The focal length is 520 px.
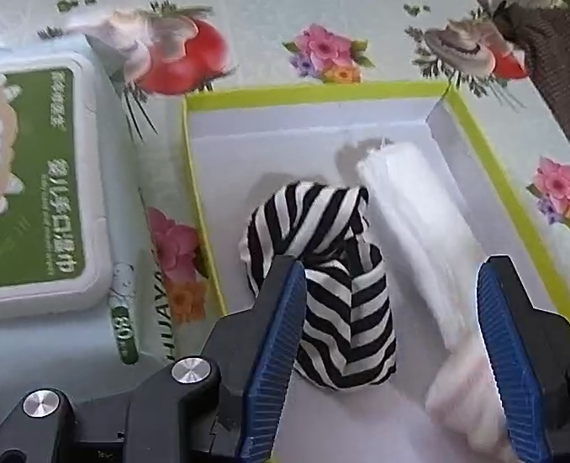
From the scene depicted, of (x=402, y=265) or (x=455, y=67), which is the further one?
(x=455, y=67)

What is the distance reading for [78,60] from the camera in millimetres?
179

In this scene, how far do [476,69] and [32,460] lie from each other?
35.7 cm

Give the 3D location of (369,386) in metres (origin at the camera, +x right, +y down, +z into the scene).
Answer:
(0.034, 0.069, 0.219)

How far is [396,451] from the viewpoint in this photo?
207mm

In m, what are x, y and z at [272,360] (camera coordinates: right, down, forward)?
(-0.003, 0.024, 0.092)

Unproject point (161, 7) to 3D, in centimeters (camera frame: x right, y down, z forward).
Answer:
(-8.2, -13.5, 29.6)

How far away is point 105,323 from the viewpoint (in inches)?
5.96

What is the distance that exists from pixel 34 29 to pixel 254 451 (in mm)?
277

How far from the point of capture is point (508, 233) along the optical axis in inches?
9.81

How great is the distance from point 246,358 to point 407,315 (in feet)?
0.534

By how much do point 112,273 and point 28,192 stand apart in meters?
0.039

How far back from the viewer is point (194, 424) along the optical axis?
0.264 ft

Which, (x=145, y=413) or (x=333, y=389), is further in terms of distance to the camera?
(x=333, y=389)

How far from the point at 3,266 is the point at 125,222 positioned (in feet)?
0.150

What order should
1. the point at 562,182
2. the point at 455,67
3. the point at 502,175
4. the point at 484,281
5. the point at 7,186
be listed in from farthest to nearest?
the point at 455,67
the point at 562,182
the point at 502,175
the point at 7,186
the point at 484,281

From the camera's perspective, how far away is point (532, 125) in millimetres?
321

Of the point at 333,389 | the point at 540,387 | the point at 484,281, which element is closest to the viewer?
the point at 540,387

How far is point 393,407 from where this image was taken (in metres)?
0.216

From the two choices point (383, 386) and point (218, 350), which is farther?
point (383, 386)

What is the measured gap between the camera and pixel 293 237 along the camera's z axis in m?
0.208

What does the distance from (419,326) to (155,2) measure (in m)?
0.245

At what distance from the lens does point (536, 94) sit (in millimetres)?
333
